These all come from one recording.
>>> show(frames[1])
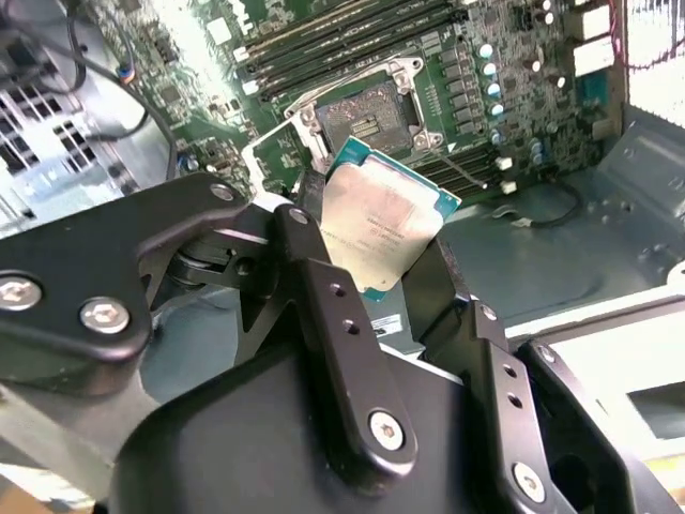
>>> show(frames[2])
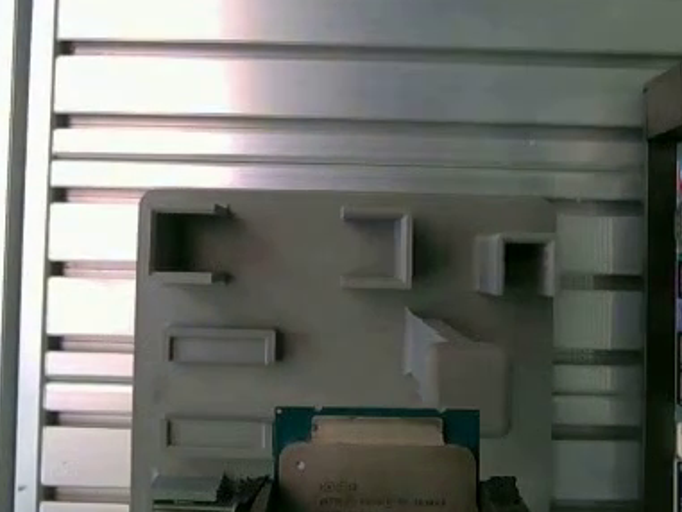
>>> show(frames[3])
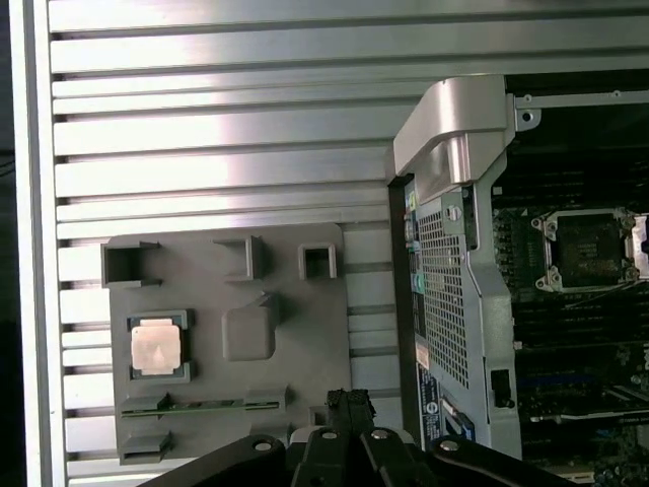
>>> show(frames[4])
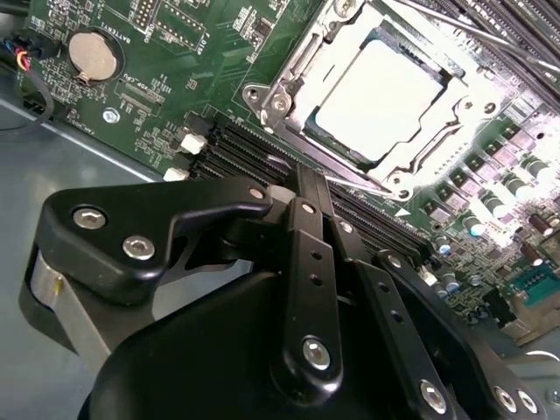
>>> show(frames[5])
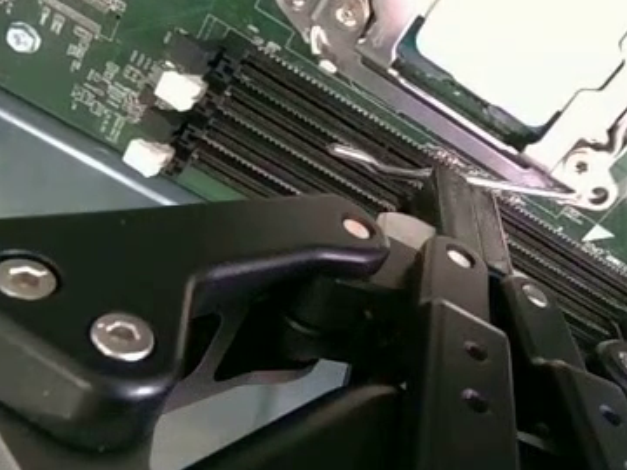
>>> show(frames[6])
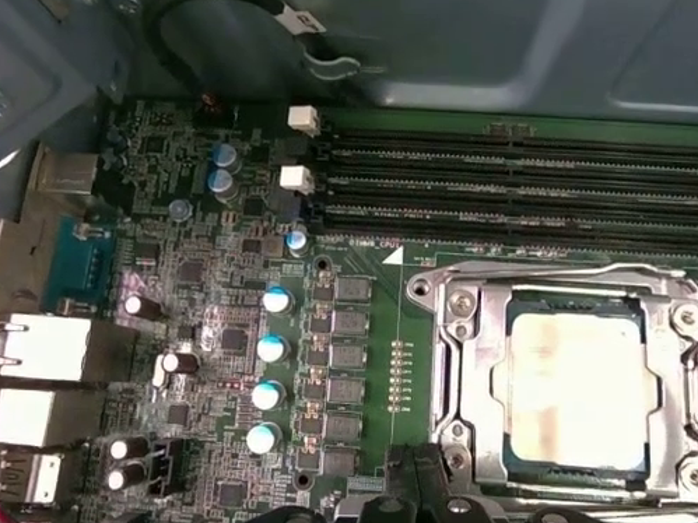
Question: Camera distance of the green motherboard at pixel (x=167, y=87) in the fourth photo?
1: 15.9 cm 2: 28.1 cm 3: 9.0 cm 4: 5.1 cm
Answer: 1: 15.9 cm

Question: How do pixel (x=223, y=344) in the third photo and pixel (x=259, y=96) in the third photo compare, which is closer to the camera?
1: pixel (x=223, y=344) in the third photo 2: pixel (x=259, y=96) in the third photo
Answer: 1: pixel (x=223, y=344) in the third photo

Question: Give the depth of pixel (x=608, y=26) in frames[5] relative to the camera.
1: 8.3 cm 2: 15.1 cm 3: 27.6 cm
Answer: 2: 15.1 cm

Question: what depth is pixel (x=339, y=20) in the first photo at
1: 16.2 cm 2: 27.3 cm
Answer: 2: 27.3 cm

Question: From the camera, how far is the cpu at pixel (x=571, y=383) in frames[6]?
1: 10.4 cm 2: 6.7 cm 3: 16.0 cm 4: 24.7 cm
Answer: 3: 16.0 cm

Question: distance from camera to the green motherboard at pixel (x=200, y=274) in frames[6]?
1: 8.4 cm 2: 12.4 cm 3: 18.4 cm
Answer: 3: 18.4 cm

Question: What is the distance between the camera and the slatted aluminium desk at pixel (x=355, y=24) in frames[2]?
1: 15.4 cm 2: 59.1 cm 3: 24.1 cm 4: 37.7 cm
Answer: 4: 37.7 cm

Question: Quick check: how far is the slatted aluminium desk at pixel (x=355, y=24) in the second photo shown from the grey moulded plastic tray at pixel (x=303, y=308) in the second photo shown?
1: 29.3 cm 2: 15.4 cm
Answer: 2: 15.4 cm

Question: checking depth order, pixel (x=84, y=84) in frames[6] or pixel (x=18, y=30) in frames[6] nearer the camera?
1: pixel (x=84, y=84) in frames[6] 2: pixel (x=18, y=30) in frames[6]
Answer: 2: pixel (x=18, y=30) in frames[6]

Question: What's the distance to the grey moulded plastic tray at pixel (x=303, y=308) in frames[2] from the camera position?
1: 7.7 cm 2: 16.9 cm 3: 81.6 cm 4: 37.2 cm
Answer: 4: 37.2 cm

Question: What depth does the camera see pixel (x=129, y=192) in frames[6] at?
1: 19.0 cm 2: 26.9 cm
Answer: 1: 19.0 cm

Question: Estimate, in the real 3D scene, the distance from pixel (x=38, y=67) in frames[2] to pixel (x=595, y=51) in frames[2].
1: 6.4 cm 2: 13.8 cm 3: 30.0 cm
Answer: 3: 30.0 cm

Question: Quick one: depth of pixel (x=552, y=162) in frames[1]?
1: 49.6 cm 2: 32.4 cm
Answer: 2: 32.4 cm

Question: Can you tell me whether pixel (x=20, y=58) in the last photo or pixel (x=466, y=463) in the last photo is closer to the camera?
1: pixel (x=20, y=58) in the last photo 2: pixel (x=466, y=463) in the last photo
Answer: 1: pixel (x=20, y=58) in the last photo

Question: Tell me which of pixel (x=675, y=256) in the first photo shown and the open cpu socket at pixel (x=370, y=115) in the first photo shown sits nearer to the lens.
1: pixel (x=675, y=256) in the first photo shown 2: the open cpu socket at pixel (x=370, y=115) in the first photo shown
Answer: 1: pixel (x=675, y=256) in the first photo shown

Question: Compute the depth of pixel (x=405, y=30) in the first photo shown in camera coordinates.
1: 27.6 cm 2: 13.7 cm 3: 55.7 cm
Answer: 1: 27.6 cm

